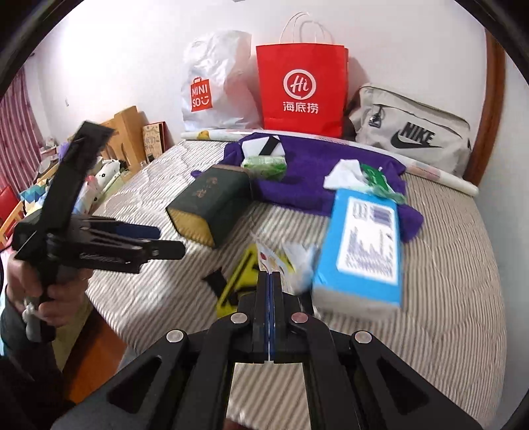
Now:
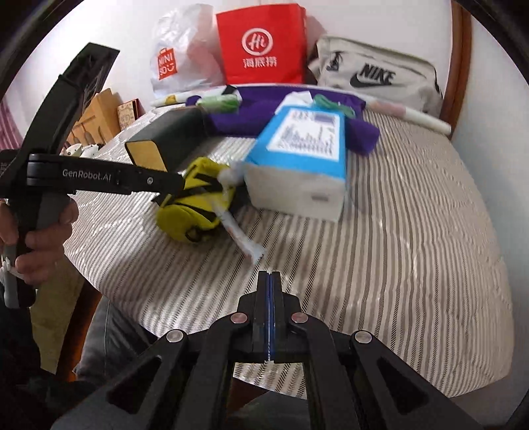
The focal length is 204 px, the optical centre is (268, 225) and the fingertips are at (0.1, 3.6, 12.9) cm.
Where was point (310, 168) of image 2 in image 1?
[375, 295]
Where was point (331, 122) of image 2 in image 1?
[388, 222]
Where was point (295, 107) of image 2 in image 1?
[353, 194]
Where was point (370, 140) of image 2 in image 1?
[414, 228]
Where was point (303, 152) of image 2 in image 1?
[369, 275]
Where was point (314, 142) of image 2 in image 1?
[377, 258]
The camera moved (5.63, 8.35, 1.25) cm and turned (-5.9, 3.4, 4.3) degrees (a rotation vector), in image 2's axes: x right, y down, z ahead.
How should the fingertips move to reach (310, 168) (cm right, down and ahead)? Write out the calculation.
Match in image 1: (375, 295)
Lens distortion: too large to triangulate
Depth ≈ 15.3 cm
Right of the camera ≈ 3.3 cm
Down from the camera ≈ -4.4 cm
From the fingertips = (right, down, depth) - fingertips = (3.3, -4.4, 15.3) - (0.1, 3.6, 12.9) = (3.2, -8.0, 2.4) cm
Between the fingers? no
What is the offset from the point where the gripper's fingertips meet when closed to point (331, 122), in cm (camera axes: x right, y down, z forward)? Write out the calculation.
Match in image 1: (388, 222)
Lens distortion: too large to triangulate
Depth ≈ 20.6 cm
Right of the camera ≈ 7.2 cm
Down from the camera ≈ -11.9 cm
From the fingertips = (right, down, depth) - fingertips = (7.2, -11.9, 20.6) - (0.1, 3.6, 12.9) = (7.1, -15.5, 7.7) cm
Between the fingers? no
